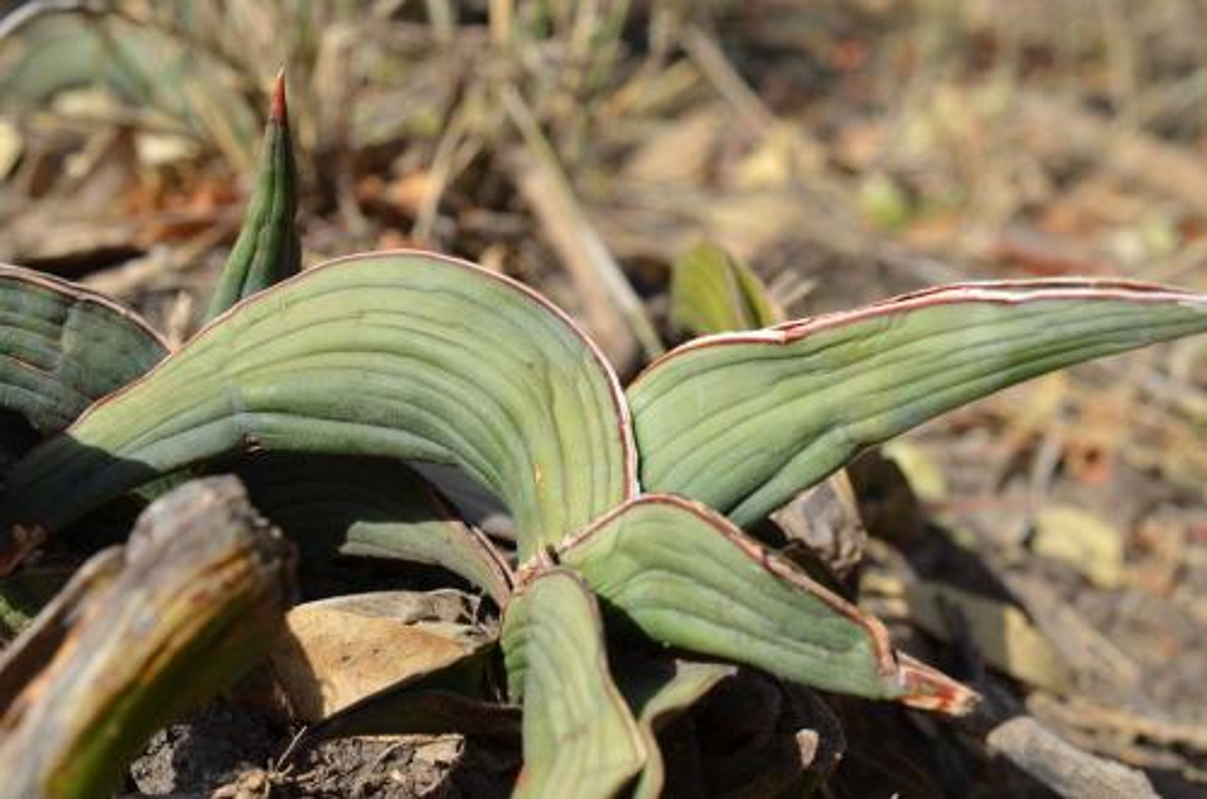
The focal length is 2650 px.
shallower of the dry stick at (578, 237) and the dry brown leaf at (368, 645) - The dry brown leaf.
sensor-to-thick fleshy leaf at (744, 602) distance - 681 mm.
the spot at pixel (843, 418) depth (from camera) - 702 mm.
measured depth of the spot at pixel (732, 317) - 871 mm.
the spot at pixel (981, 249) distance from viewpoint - 1689 mm.
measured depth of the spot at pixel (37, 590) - 734 mm.
